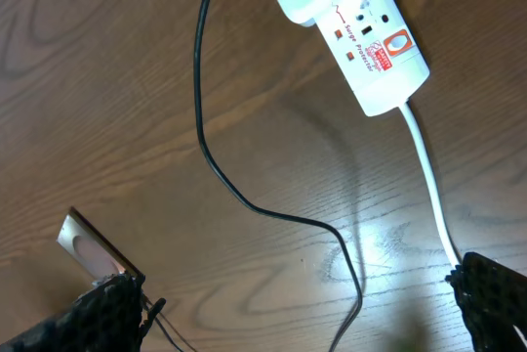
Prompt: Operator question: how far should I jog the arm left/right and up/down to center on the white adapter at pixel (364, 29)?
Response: Jog 6.7 centimeters right and 7.2 centimeters up.

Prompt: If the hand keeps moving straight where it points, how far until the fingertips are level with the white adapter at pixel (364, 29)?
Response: 23.7 centimeters.

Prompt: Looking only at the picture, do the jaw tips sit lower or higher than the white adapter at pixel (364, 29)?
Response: In the picture, the jaw tips appear lower than the white adapter at pixel (364, 29).

